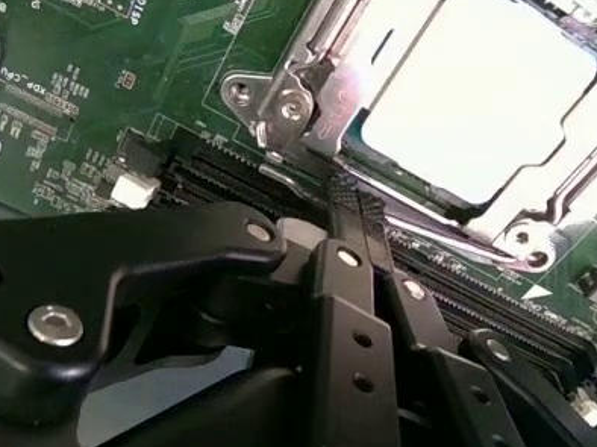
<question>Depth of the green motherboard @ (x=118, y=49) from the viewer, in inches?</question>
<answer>About 5.7 inches</answer>
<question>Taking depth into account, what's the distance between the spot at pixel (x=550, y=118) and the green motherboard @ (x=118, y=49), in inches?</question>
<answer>About 4.1 inches</answer>
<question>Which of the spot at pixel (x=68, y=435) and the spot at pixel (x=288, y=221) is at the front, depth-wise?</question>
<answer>The spot at pixel (x=68, y=435)</answer>
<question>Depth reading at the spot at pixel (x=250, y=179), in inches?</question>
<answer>About 6.2 inches</answer>
